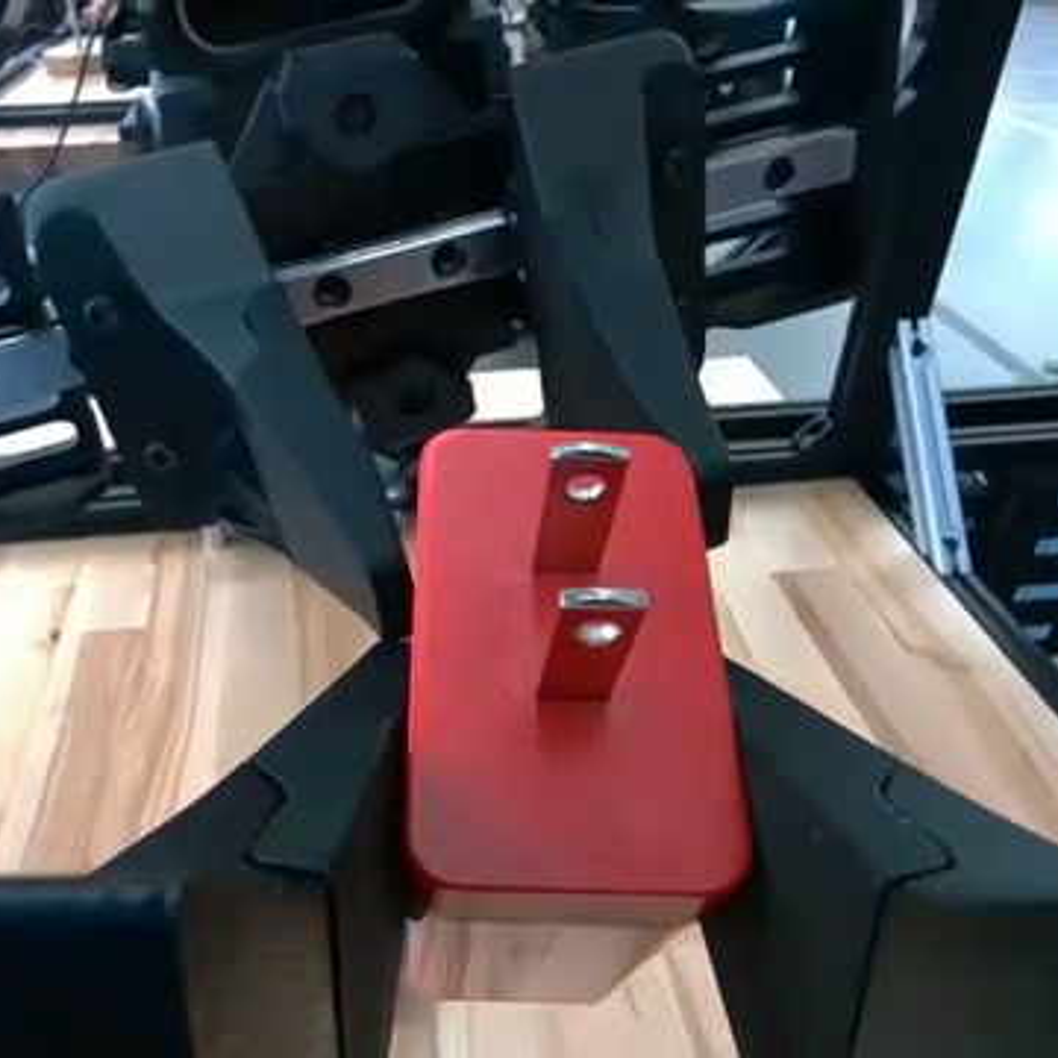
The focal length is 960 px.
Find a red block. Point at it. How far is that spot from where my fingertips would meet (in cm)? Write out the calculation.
Where the fingertips would meet: pixel (540, 703), depth ≈ 11.0 cm
Red block: pixel (574, 792), depth ≈ 8.2 cm
Forward = object depth - fingertip depth = 8.2 - 11.0 = -2.8 cm
Right of the fingertips ≈ 0.0 cm
Down from the fingertips ≈ 0.3 cm
Distance = √(forward² + right² + down²) = √((-2.8)² + 0.0² + 0.3²) = 2.8 cm
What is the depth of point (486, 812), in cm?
8.1
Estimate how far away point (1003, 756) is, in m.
0.437
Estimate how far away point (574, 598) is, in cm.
7.7
